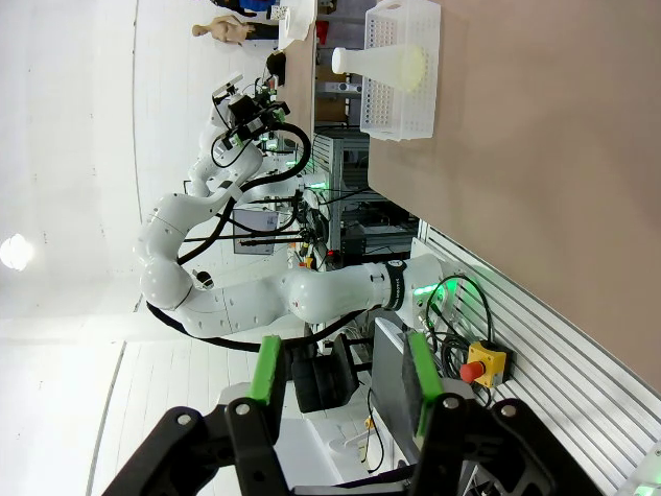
[request] Point (6, 197) or point (373, 127), which one's closer?
[reply] Point (373, 127).
[request] Is the camera more than 6 metres away from point (121, 46)? Answer yes or no.
[reply] No.
[request] From where this photo was taken, how far away is point (143, 184)?
[reply] Roughly 4.12 metres.
[request] Let me know the depth of point (94, 401).
[reply] Roughly 2.45 metres.
[request] What is the distance between point (94, 401) and point (121, 46), measured point to point?
[reply] Roughly 3.79 metres.
[request] distance point (373, 127) and point (143, 184)
[reply] Roughly 4.07 metres.
